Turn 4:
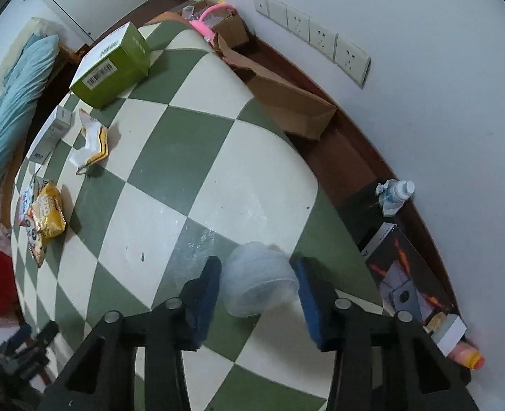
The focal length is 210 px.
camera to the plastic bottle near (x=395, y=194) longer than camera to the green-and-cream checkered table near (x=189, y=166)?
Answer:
Yes.
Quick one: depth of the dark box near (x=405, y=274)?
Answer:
377 mm.
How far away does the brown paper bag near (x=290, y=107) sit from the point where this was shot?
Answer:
446 mm.
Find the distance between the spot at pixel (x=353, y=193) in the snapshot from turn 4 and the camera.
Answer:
524 mm.
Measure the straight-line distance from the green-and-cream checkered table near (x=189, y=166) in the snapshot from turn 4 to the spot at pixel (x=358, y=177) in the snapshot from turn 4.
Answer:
504 mm.
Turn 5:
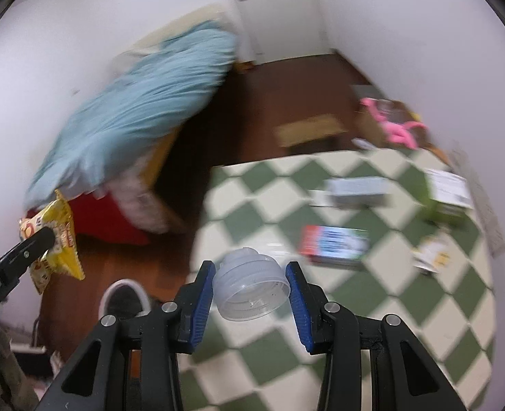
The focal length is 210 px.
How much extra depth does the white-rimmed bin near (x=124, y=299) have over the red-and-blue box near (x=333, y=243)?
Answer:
329 mm.
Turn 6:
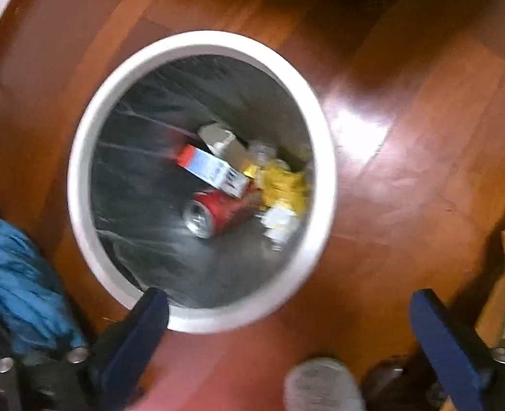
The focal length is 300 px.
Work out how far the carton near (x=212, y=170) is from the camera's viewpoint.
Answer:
343 mm.
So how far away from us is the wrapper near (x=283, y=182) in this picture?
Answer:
375 mm.
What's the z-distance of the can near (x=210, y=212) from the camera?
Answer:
365 mm.
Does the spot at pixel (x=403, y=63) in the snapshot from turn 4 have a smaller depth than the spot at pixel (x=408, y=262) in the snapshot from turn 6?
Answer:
Yes.
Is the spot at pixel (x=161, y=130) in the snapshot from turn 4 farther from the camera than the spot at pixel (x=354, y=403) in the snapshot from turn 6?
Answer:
No.
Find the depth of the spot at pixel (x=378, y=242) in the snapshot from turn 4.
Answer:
410 mm.
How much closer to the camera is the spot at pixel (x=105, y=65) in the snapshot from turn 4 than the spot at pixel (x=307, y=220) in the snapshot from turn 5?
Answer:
195 mm.
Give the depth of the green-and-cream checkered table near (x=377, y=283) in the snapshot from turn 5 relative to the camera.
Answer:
247 mm.
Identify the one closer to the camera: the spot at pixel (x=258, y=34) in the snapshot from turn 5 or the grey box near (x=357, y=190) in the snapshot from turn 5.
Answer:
The grey box near (x=357, y=190) in the snapshot from turn 5.
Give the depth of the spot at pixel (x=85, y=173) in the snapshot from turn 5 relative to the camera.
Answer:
472 mm.
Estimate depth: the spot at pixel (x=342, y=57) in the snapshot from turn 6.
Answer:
431 mm.
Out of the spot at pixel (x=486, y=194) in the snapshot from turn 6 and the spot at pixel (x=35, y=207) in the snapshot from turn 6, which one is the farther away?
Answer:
The spot at pixel (x=35, y=207) in the snapshot from turn 6.
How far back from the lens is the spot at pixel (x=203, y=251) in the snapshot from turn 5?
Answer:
361 mm.
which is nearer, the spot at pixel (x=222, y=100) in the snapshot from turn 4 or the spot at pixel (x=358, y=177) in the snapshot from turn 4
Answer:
The spot at pixel (x=222, y=100) in the snapshot from turn 4.
